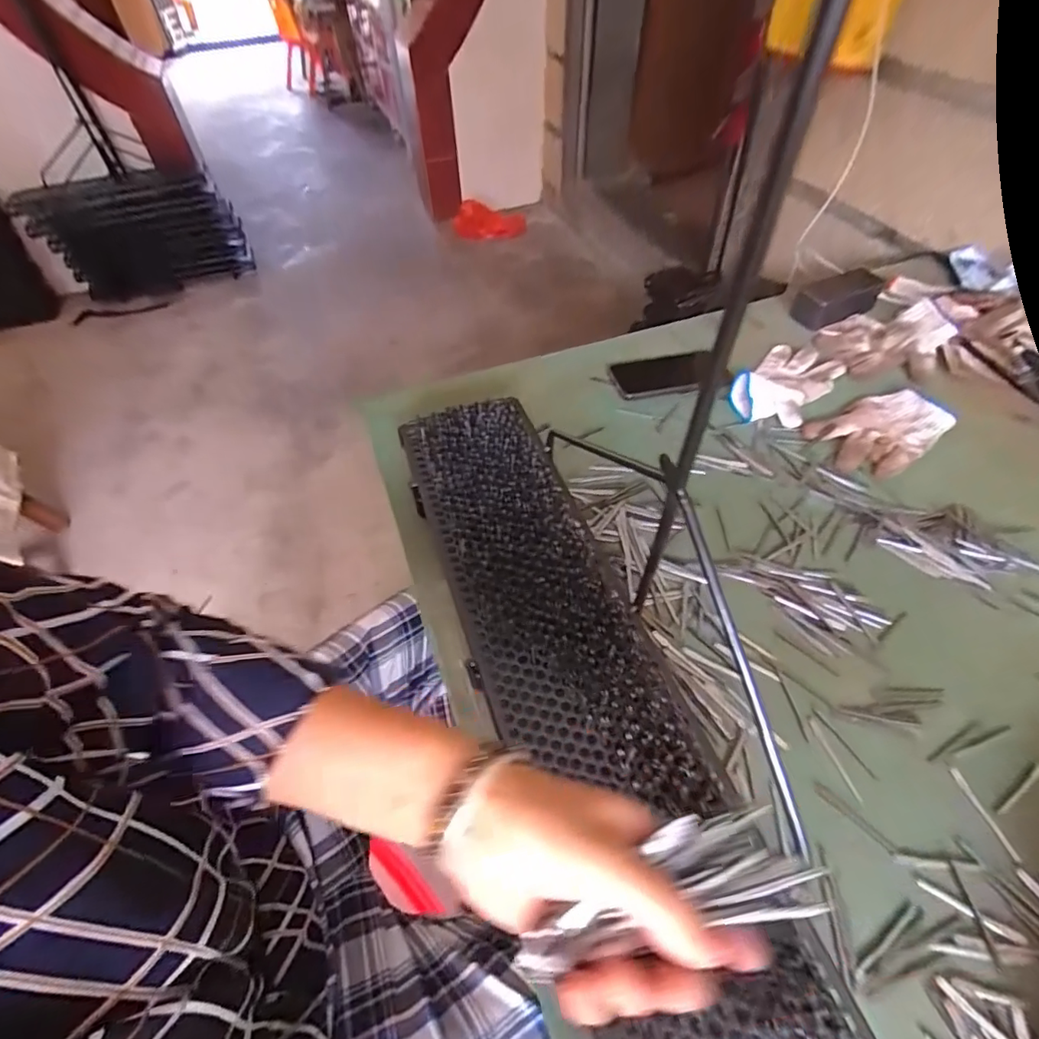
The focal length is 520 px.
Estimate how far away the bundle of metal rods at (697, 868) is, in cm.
22.7
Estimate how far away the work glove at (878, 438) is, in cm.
65.9
